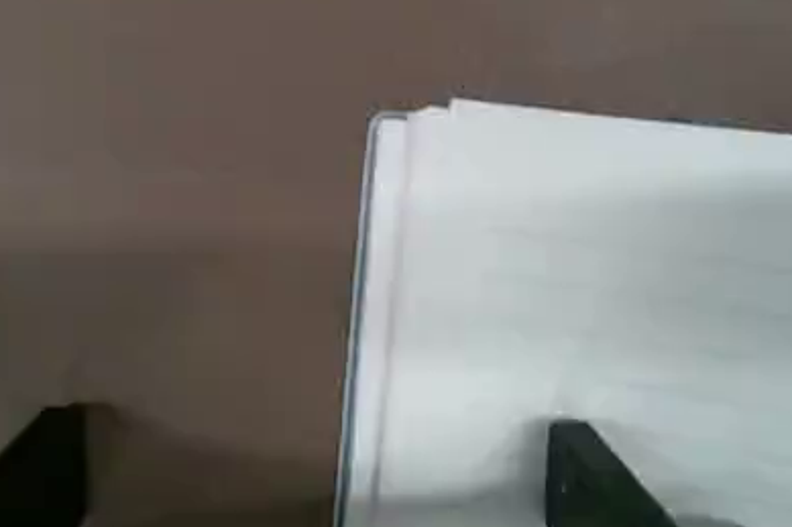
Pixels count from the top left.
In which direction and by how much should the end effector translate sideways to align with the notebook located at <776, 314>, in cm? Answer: right 7.9
